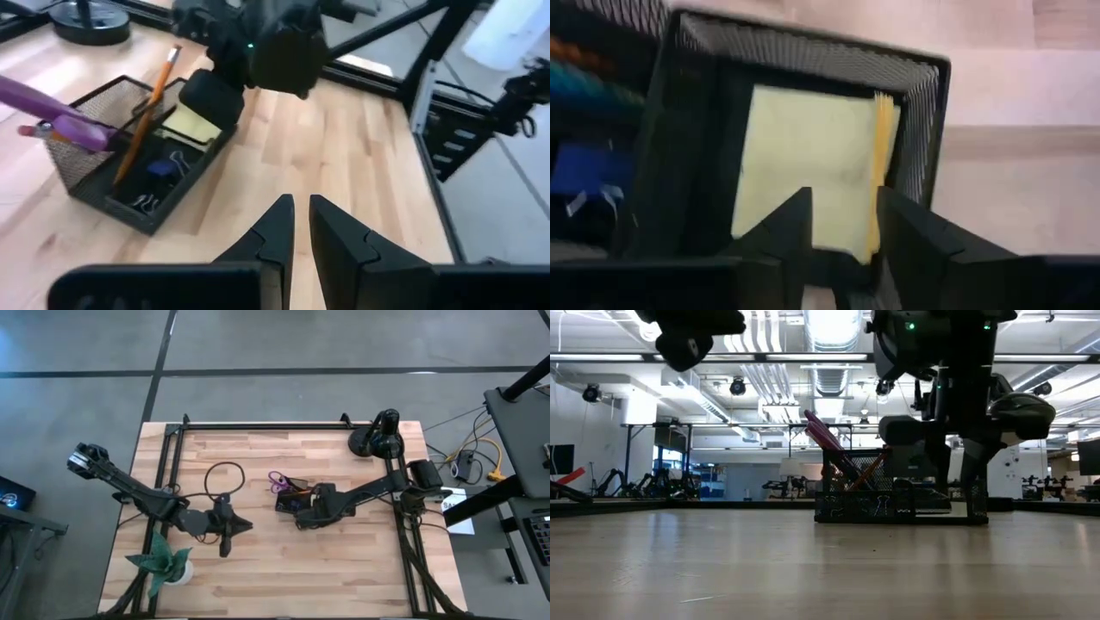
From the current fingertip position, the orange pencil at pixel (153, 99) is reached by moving 5.5 in left, 0.5 in up and 7.7 in forward.
